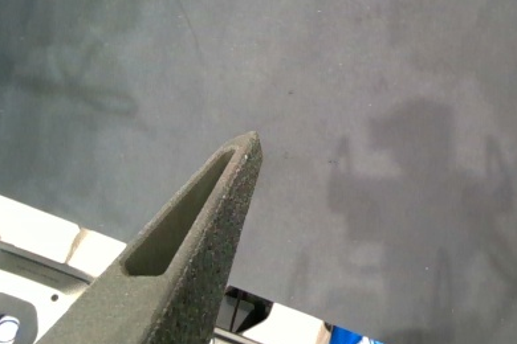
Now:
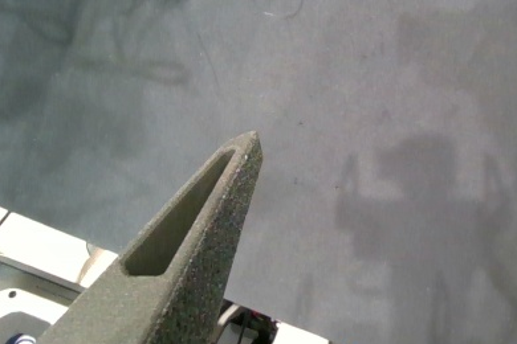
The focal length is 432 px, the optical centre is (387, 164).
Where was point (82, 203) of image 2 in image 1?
[58, 178]
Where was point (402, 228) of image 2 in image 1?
[399, 205]
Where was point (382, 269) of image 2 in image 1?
[378, 247]
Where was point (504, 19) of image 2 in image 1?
out of view
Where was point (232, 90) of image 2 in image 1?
[215, 57]
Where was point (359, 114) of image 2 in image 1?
[354, 83]
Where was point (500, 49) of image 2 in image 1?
[507, 12]
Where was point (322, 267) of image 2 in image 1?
[315, 246]
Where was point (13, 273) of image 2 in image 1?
out of view
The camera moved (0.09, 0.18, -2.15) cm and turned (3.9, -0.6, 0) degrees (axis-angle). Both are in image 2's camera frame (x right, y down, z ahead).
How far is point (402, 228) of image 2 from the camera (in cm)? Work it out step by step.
In image 1: (399, 205)
Lens distortion: small
Corrected for the turn = (399, 205) rotated by (-3.9, 0.6, 0) degrees = (404, 235)
Disparity in y = 235 - 228 = 7 px, too small to triangulate
Depth by eye ~ 33.7 cm
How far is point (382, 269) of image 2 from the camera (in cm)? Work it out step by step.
In image 1: (378, 247)
Lens distortion: small
Corrected for the turn = (378, 247) rotated by (-3.9, 0.6, 0) degrees = (382, 278)
Disparity in y = 278 - 269 = 9 px, too small to triangulate
Depth by eye ~ 34.1 cm
